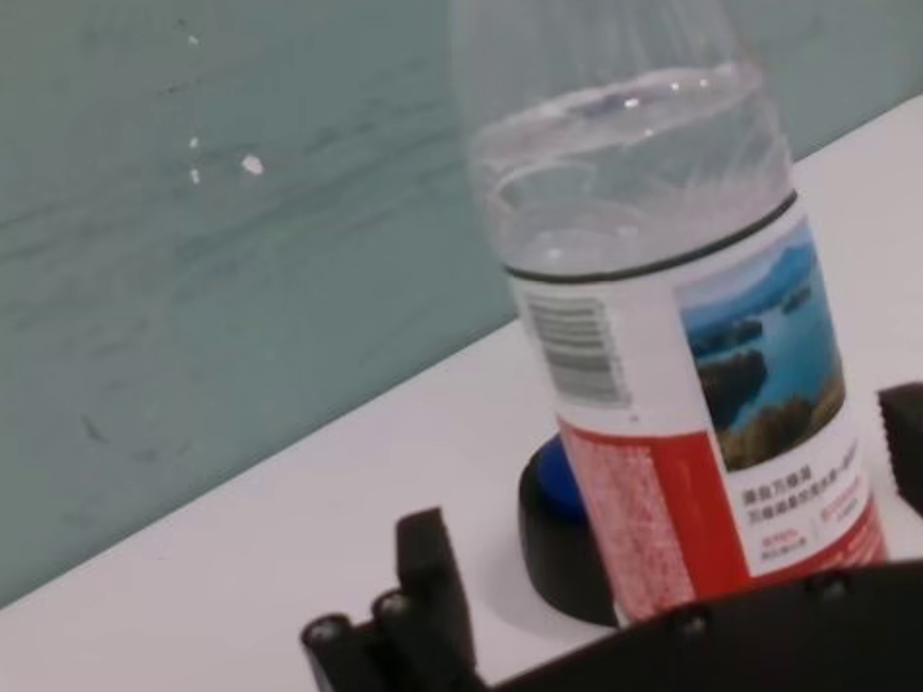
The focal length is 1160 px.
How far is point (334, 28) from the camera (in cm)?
52.3
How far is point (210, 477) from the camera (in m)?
0.513
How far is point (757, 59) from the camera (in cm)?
66.4
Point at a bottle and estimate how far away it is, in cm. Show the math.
Pixel: (629, 154)
Opposite edges: (484, 216), (784, 138)
Size in the image = sqrt((784 - 484)^2 + (216 - 138)^2) = 310 px
Actual size ≈ 6.2 cm
Depth = focal length * actual size / size in the image = 1160 * 6.2 / 310 = 23.2 cm
